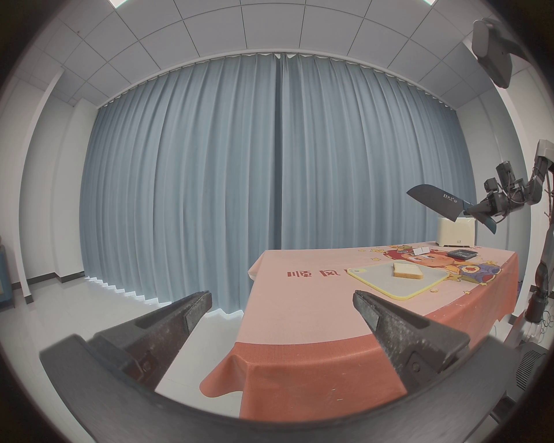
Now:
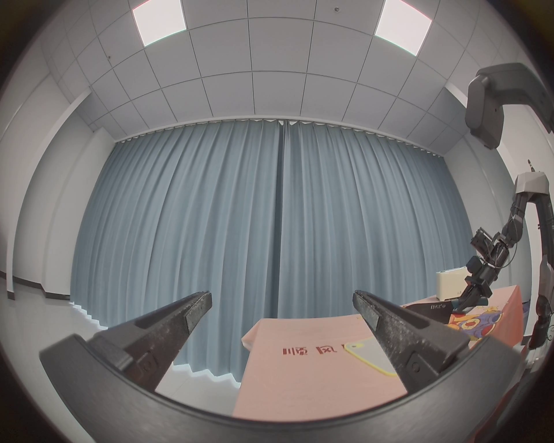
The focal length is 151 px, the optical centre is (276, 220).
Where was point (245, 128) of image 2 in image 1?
[237, 64]
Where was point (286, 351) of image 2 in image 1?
[291, 274]
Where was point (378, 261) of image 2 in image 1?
[380, 202]
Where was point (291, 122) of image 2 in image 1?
[289, 55]
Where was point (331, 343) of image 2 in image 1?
[334, 268]
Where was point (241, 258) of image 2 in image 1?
[243, 198]
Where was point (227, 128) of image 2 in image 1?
[216, 66]
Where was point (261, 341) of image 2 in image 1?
[266, 268]
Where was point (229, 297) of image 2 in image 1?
[234, 237]
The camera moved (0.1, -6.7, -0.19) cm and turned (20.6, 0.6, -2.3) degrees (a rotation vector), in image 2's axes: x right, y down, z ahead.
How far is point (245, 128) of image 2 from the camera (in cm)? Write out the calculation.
In image 1: (237, 64)
Lens distortion: too large to triangulate
Estimated depth ~ 172.2 cm
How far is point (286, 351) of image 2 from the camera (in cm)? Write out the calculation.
In image 1: (291, 274)
Lens distortion: too large to triangulate
Estimated depth ~ 31.7 cm
